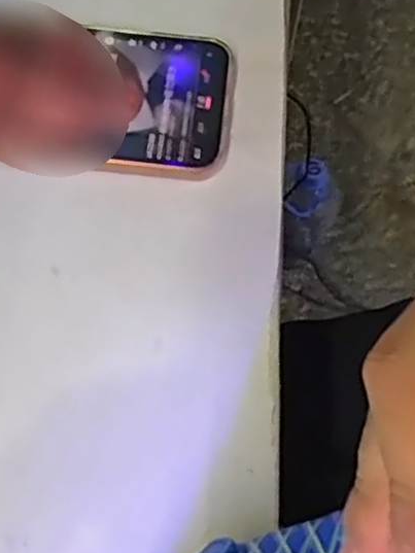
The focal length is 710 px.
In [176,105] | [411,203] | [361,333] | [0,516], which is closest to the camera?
[0,516]

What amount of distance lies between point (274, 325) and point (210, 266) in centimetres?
4.1

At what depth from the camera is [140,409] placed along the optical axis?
318 millimetres

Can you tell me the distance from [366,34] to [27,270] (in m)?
1.04

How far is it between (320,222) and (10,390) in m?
0.83

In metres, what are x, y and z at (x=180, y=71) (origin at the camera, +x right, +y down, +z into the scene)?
(-0.014, -0.105, 0.354)

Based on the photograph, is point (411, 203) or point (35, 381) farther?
point (411, 203)

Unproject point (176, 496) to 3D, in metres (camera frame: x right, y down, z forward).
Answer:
(-0.013, 0.091, 0.307)

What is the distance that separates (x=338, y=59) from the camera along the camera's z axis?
121.6 cm

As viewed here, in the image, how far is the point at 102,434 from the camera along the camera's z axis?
0.32 metres

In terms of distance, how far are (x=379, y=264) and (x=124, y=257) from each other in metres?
0.81

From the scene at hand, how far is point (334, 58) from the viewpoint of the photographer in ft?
4.01

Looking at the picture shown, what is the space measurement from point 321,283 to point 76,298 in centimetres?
78.2

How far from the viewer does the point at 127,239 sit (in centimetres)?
33.8

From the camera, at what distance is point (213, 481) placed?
1.007 ft

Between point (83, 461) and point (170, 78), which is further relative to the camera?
point (170, 78)

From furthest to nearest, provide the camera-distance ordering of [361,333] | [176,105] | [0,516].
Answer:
1. [361,333]
2. [176,105]
3. [0,516]

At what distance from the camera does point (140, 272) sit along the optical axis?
335 millimetres

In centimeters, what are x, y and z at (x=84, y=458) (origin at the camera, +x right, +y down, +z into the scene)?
(-5.3, 7.7, 31.2)

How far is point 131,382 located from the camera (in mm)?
321

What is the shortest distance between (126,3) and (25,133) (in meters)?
0.10

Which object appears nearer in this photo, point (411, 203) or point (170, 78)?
point (170, 78)

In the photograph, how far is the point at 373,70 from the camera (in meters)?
1.20
